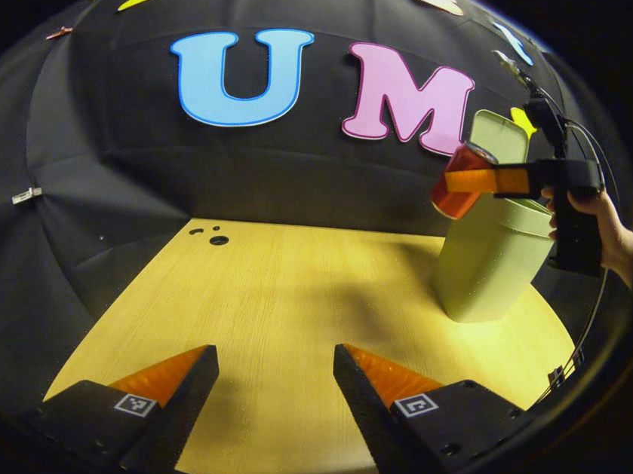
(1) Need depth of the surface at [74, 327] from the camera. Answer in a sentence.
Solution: The z-distance from the camera to the surface at [74, 327] is 41 centimeters.
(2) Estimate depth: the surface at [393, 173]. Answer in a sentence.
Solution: The camera sees the surface at [393, 173] at a depth of 61 centimeters.
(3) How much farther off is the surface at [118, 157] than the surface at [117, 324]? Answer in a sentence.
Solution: The depth gap between the surface at [117, 324] and the farther surface at [118, 157] is 18 centimeters.
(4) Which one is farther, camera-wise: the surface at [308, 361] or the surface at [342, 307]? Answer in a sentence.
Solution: Of the surface at [308, 361] and the surface at [342, 307], the more remote from the camera is the surface at [342, 307].
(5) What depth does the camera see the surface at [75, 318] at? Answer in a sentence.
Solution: From the viewpoint of this photo, the surface at [75, 318] is 42 centimeters away.
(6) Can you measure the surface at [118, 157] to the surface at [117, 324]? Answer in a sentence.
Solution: The distance of the surface at [118, 157] from the surface at [117, 324] is about 51 centimeters.
